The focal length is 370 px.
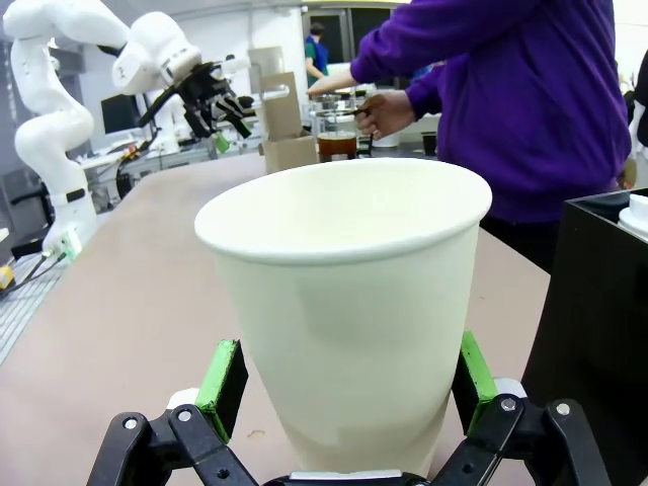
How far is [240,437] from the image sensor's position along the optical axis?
8.45 inches

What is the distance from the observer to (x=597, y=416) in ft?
0.452

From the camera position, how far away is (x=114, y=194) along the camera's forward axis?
2.281 m

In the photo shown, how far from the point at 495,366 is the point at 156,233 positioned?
0.520 meters

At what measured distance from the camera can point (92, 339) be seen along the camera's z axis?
0.316m

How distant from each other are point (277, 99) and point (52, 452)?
0.691 meters

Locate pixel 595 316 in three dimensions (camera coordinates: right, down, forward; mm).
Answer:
(129, 30, 141)

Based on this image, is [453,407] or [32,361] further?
[32,361]

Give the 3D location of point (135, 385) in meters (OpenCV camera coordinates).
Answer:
(-0.153, 0.108, 0.260)

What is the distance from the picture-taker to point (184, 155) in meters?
2.213

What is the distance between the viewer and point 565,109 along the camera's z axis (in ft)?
1.285

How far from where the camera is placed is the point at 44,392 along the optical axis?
0.247 meters

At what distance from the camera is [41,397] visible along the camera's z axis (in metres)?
0.241

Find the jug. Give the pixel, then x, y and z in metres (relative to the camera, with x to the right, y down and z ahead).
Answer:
(337, 142), at (0.028, -0.227, 0.741)

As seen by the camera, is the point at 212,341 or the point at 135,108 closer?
the point at 212,341

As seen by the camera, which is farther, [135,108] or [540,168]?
[135,108]

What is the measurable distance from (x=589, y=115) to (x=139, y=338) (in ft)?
1.984

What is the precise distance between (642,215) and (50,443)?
1.318 ft

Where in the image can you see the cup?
[349,304]
